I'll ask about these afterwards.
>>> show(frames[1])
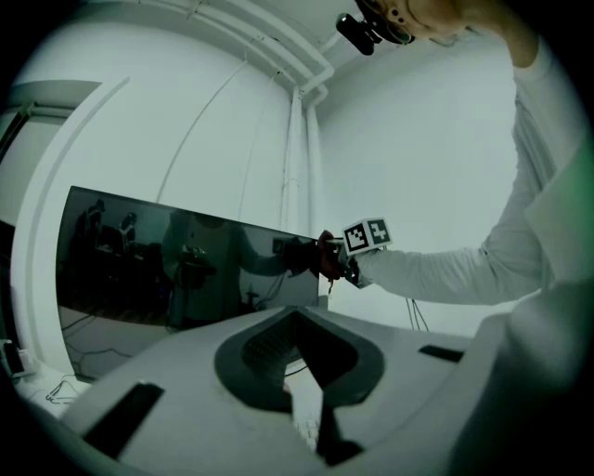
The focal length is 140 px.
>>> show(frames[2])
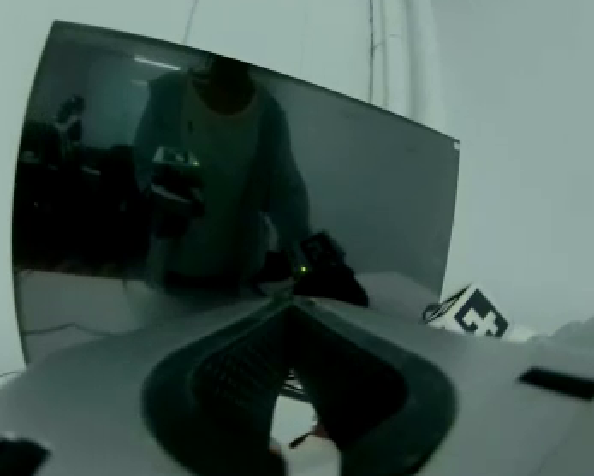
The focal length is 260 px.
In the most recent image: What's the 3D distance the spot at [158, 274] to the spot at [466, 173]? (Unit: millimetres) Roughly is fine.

968 mm

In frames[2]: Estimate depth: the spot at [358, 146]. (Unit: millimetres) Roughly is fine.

306 mm

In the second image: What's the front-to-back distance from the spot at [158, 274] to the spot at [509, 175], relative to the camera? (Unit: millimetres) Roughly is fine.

466 mm

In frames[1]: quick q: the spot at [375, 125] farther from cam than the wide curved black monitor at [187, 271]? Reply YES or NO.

YES

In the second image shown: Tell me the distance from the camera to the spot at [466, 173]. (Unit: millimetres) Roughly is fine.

811 mm

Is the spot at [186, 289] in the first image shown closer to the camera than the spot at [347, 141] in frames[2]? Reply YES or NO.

YES

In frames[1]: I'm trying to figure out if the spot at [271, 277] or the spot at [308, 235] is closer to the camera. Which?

The spot at [271, 277]

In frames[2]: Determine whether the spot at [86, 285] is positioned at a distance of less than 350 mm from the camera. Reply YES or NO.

YES

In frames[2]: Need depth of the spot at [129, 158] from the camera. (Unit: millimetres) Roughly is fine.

195 mm

